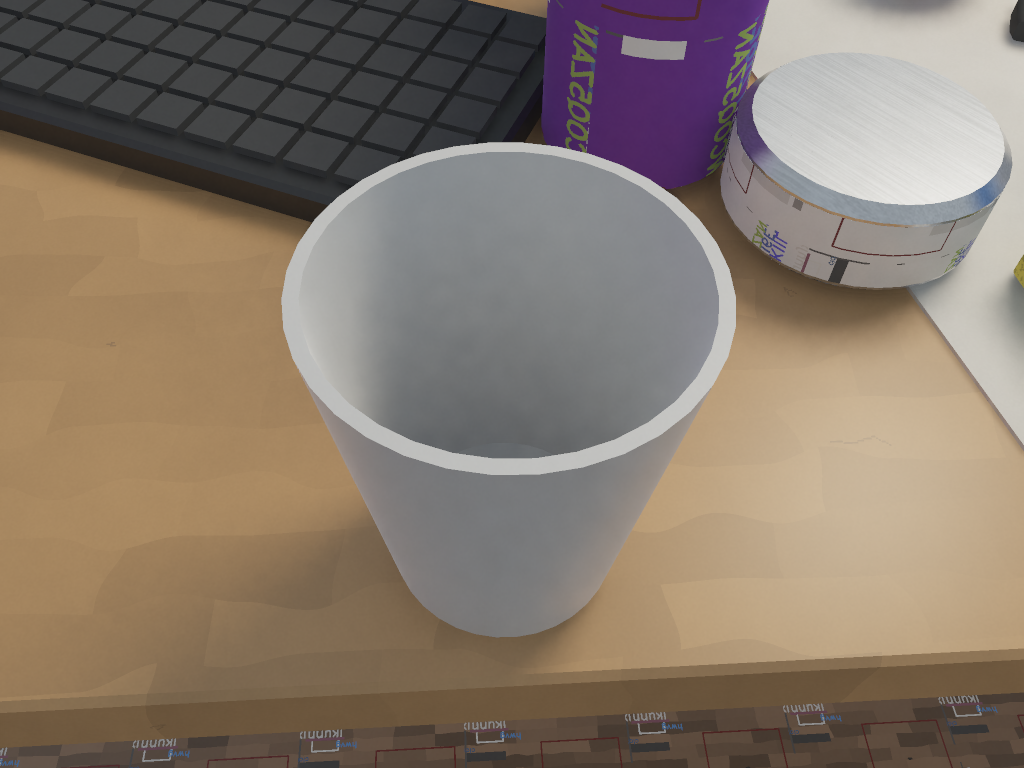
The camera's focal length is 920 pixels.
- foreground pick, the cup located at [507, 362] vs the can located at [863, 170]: the cup
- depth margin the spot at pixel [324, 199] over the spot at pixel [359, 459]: 13.8 cm
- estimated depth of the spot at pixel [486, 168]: 19.1 cm
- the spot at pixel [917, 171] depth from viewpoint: 27.4 cm
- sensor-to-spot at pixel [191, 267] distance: 29.5 cm
